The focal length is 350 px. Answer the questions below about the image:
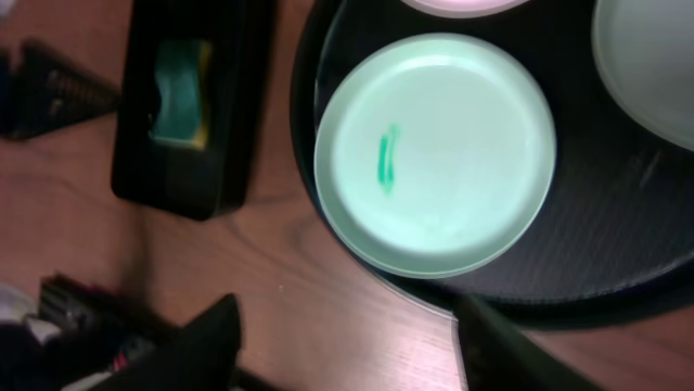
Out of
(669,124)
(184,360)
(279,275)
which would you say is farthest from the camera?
(279,275)

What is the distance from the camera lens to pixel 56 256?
561mm

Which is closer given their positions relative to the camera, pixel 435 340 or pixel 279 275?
pixel 435 340

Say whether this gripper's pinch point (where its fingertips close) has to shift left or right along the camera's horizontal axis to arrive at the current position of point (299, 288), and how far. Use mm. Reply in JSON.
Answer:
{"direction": "left", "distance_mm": 43}

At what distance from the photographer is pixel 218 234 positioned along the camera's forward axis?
0.40 m

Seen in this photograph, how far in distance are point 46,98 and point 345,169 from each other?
23.4cm

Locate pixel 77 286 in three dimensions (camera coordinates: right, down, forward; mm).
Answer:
(-407, 141, 532)

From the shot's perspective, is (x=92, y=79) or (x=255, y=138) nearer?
(x=92, y=79)

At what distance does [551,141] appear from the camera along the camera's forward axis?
0.793ft

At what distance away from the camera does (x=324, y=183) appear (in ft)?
1.04

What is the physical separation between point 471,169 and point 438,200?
34 millimetres

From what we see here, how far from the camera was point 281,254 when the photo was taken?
0.36 metres

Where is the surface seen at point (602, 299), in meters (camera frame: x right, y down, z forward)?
(0.172, 0.070, 0.231)

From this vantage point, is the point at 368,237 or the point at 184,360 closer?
the point at 184,360

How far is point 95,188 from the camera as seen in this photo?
1.680 feet

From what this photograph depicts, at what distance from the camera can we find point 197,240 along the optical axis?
1.362 ft

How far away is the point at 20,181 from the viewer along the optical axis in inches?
24.38

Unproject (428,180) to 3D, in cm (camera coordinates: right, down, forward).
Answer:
(6.9, -1.1, 28.7)

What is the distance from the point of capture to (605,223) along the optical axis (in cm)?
23.3

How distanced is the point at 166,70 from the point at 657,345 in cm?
50.4

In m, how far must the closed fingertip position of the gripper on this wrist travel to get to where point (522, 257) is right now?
0.21

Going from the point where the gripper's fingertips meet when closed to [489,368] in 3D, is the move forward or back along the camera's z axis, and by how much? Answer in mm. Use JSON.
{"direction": "back", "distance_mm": 22}

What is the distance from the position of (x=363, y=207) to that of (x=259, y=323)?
17.4cm

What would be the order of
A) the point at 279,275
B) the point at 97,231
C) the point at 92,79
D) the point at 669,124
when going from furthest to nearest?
the point at 97,231
the point at 279,275
the point at 92,79
the point at 669,124

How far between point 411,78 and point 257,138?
0.17 m

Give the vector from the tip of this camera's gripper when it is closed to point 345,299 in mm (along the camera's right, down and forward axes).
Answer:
(2, 62, 231)

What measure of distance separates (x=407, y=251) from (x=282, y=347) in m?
0.17
